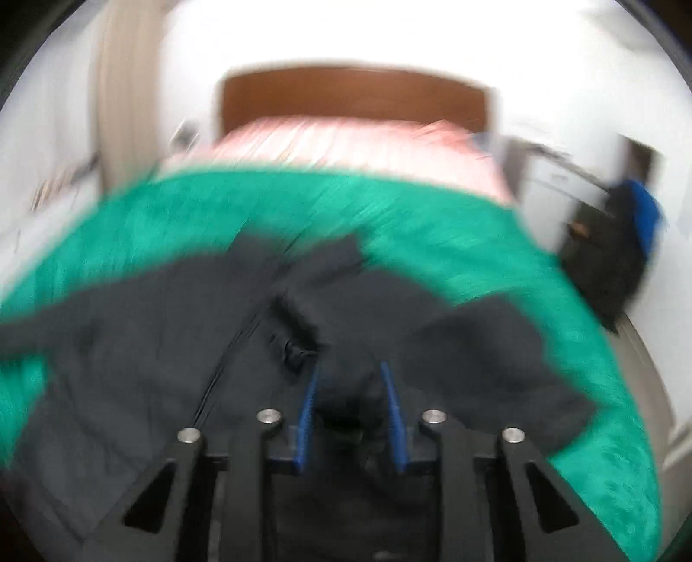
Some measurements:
From the camera's viewpoint, is the spot at pixel (307,176) closer in than the spot at pixel (134,304)?
A) No
B) Yes
A
what is distance between the spot at pixel (134,304) and the spot at pixel (313,126)
A) 56.5 inches
B) 28.2 inches
C) 226.8 inches
D) 113.2 inches
A
How far is the spot at pixel (296,113) from the spot at pixel (155,151)?
A) 56.7 inches
B) 33.8 inches
A
The spot at pixel (307,176) from the spot at pixel (209,170), distance?
A) 15.4 inches
B) 32.6 inches
C) 68.9 inches
D) 7.3 inches
A
Given 40 inches, is the spot at pixel (296,113) nearer the camera than that?
A) Yes
B) No
B
